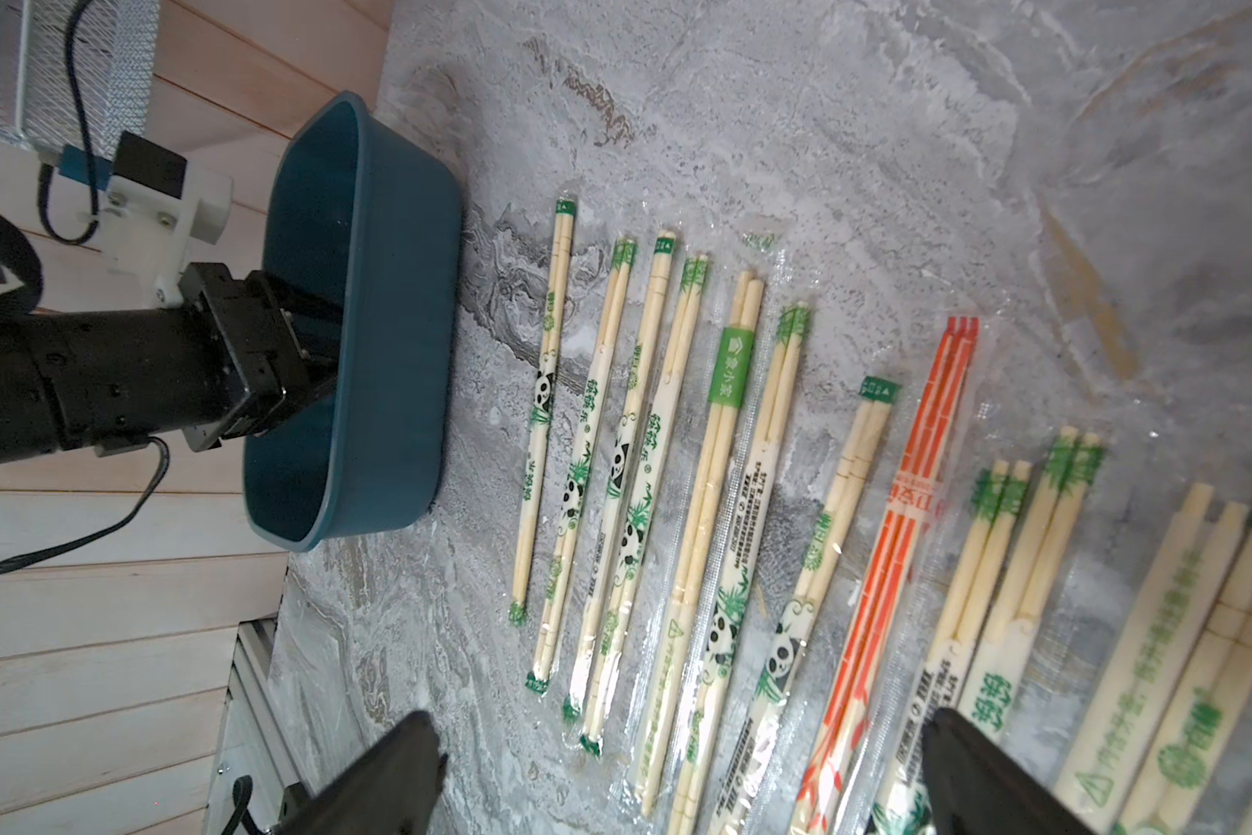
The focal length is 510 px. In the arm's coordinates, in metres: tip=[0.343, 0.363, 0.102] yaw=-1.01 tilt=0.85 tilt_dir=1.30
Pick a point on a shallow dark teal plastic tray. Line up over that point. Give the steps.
Shallow dark teal plastic tray: at (362, 236)
Spot straight below the gripper: (850, 654)
Offset right in the picture ≈ -0.222 m
Offset up in the picture ≈ 0.171 m
Picture right, in the arm's axes = (cos(yaw), sin(yaw)) = (cos(-1.01), sin(-1.01)) = (0.532, -0.847)
Picture up, in the arm's axes = (-sin(yaw), cos(yaw)) = (0.847, 0.532)
Move = offset right × picture right + offset up × picture up = -0.222 × (0.532, -0.847) + 0.171 × (0.847, 0.532) = (0.027, 0.279) m
Goal = tip + move = (0.343, 0.363) + (0.027, 0.279) = (0.370, 0.642) m
Distance to move = √(0.027² + 0.279²) = 0.280 m
Lined up before the move (within 0.02 m)? 0.280 ≥ 0.02, so no
